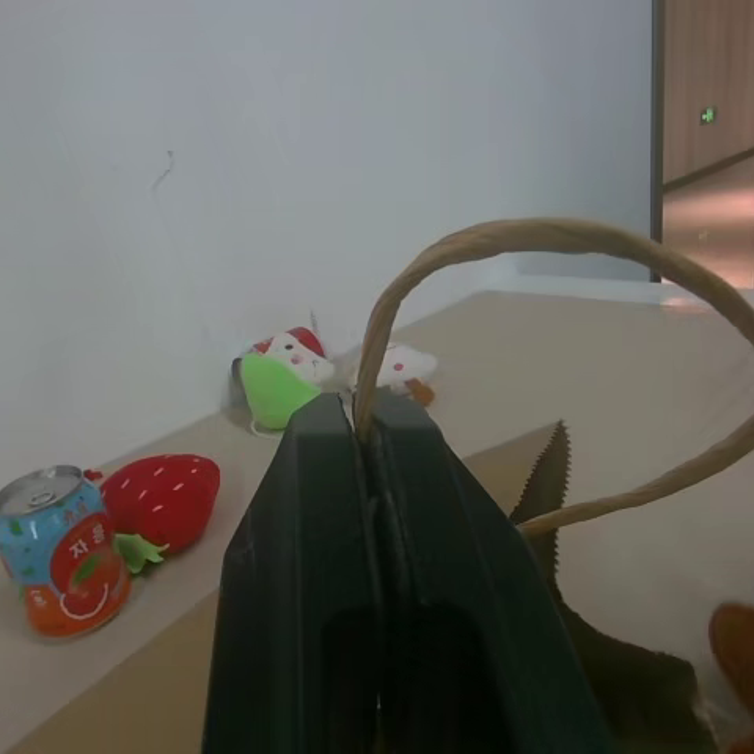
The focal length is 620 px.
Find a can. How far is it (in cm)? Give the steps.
Position in the image: (52, 522)
Endpoints: (31, 475), (90, 629)
Size in the image = √((90 - 31)² + (629 - 475)²) = 165 px
True size ≈ 10.1 cm
Distance from the camera = focal length · true size / size in the image = 620 · 10.1 / 165 = 38.0 cm
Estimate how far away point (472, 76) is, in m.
0.81
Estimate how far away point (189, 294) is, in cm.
61.6
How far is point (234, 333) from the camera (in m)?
0.65
